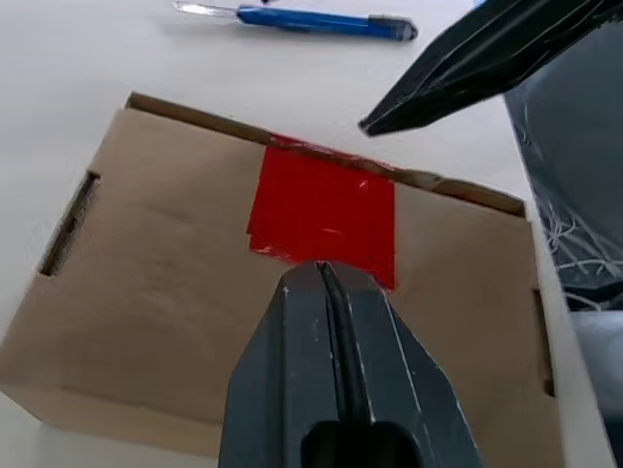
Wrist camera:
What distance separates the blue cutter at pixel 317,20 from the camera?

Roughly 10 inches from the viewpoint.

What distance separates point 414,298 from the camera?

Roughly 5 inches from the viewpoint.

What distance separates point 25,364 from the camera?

Roughly 4 inches from the viewpoint.

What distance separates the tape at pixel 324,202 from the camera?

Roughly 5 inches from the viewpoint.

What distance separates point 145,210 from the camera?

Roughly 5 inches from the viewpoint.

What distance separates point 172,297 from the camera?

Roughly 4 inches from the viewpoint.

